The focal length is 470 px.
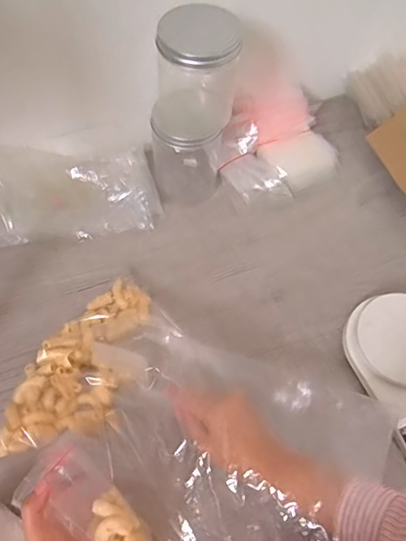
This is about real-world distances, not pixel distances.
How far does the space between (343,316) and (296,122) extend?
0.31 meters

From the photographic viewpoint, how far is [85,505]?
16.49 inches

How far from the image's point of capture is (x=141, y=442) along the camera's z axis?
0.44m

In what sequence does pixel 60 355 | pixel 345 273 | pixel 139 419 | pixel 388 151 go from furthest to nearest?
1. pixel 388 151
2. pixel 345 273
3. pixel 60 355
4. pixel 139 419

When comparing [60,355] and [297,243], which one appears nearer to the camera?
[60,355]

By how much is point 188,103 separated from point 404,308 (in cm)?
36.9

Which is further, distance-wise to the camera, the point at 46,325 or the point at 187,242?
the point at 187,242

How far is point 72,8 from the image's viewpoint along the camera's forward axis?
1.718 ft

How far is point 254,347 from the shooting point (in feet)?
1.89

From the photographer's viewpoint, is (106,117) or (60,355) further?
(106,117)

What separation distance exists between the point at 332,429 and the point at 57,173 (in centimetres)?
49.0

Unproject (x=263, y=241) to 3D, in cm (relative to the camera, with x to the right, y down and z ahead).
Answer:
(8.2, -3.9, 64.7)

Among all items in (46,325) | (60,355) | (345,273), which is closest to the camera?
(60,355)

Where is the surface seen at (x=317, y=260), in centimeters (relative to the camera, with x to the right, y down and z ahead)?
(15.4, -1.3, 64.2)

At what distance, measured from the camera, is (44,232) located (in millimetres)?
630

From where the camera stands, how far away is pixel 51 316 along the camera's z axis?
1.905ft

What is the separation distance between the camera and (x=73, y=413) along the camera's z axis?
0.51 meters

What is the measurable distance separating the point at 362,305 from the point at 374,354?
6.3 centimetres

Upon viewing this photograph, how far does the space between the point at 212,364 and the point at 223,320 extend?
0.313 ft

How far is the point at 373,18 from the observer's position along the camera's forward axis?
2.630ft

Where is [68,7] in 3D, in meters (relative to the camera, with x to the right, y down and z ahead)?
(-0.147, -0.287, 0.521)

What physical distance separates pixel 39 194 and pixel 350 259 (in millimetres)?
437

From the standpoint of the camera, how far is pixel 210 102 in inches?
23.67
